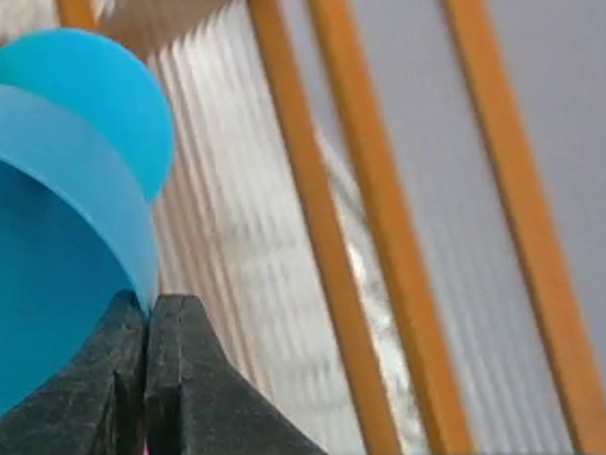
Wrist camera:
Comparing the spot at (145, 328) with the spot at (249, 192), the object at greater depth is the spot at (249, 192).
In camera coordinates, the spot at (469, 117) has a depth of 0.40 m.
Given the spot at (460, 57) and the spot at (384, 451), the farther one from the lens is the spot at (384, 451).
From the spot at (384, 451) to the spot at (460, 57) it is 0.22 m.
Looking through the camera, the spot at (591, 451) is about 0.38 m away.
